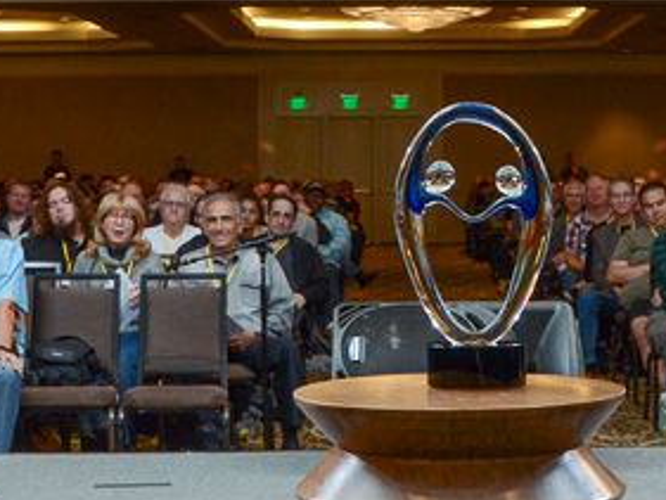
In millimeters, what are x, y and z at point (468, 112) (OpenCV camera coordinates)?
(166, -168, 2132)

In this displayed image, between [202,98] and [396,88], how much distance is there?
247cm

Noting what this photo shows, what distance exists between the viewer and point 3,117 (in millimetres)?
22205

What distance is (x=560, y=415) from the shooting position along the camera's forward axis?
6.43 feet

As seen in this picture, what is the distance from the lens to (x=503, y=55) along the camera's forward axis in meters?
21.1

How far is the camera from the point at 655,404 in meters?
6.88

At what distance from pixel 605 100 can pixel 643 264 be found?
1287cm

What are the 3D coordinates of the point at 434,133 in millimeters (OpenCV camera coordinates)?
(125, -142, 2134)

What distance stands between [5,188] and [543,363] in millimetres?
11687

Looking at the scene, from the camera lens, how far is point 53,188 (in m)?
8.95

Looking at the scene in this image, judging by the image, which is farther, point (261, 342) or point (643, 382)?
point (643, 382)

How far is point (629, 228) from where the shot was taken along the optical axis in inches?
388

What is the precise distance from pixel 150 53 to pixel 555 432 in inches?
770

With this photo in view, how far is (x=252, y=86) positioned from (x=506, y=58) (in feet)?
10.2

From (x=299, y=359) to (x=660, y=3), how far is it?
26.0ft

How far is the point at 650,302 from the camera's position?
26.1 ft

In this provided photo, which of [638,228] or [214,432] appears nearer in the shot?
[214,432]

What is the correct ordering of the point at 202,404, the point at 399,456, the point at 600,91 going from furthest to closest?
the point at 600,91 → the point at 202,404 → the point at 399,456

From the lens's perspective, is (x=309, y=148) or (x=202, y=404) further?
(x=309, y=148)

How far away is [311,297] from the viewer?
827cm

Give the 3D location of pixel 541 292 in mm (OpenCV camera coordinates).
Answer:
(1229, 251, 10229)

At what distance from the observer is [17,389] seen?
5.92m

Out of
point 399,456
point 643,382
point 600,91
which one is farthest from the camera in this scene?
point 600,91
